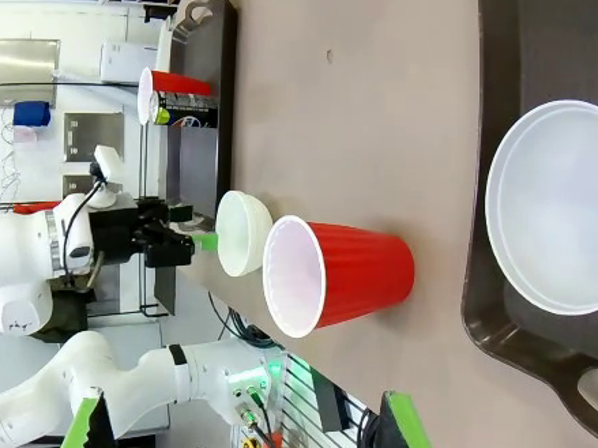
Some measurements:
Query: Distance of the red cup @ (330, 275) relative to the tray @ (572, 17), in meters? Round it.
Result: Around 0.25 meters
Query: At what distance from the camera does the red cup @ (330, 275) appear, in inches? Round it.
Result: Around 14 inches
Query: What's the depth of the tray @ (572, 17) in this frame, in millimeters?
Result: Around 236 millimeters
